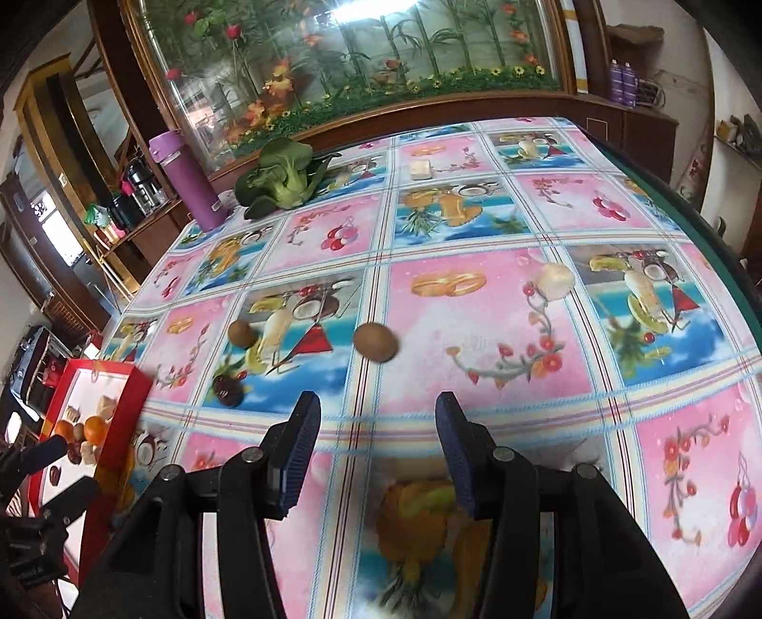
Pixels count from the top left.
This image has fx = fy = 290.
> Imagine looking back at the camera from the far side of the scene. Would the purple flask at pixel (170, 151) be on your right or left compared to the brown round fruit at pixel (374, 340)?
Right.
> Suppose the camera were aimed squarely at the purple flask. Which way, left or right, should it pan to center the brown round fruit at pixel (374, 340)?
Right.
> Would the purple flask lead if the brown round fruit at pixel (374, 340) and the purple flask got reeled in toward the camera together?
No.
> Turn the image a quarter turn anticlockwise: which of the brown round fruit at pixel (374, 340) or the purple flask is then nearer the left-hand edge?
The purple flask.
